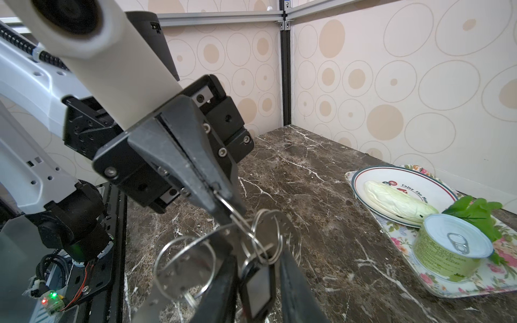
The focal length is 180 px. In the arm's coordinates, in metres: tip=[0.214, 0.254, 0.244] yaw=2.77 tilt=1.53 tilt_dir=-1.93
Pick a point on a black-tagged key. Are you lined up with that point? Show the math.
Black-tagged key: at (257, 286)
Going straight down, the gripper lands at: (256, 263)
Error right in the image ≈ 0.002 m
Error up in the image ≈ -0.020 m
Image right, in the arm's axes = (cos(yaw), sin(yaw)) = (cos(2.77), sin(2.77)) = (-0.932, 0.363)
Image up, in the arm's axes = (-sin(yaw), cos(yaw)) = (-0.363, -0.932)
Move = error right × image right + error up × image up = 0.002 × (-0.932, 0.363) + (-0.020) × (-0.363, -0.932) = (0.005, 0.019) m
Goal = tip + move = (0.214, 0.254) + (0.005, 0.019) = (0.219, 0.273) m
Length of the move = √(0.005² + 0.019²) = 0.01965 m
Lined up (within 0.02 m)? 0.01965 < 0.02, so yes
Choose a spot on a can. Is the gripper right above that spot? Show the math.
Can: at (451, 246)
Going straight down, the gripper lands at: (256, 263)
Error right in the image ≈ 0.272 m
Error up in the image ≈ 0.114 m
Image right, in the arm's axes = (cos(yaw), sin(yaw)) = (cos(2.77), sin(2.77)) = (-0.932, 0.363)
Image up, in the arm's axes = (-sin(yaw), cos(yaw)) = (-0.363, -0.932)
Move = error right × image right + error up × image up = 0.272 × (-0.932, 0.363) + 0.114 × (-0.363, -0.932) = (-0.295, -0.008) m
Goal = tip + move = (0.214, 0.254) + (-0.295, -0.008) = (-0.081, 0.246) m
Length of the move = √((-0.295)² + (-0.008)²) = 0.295 m
Lined up (within 0.02 m)? 0.295 ≥ 0.02, so no
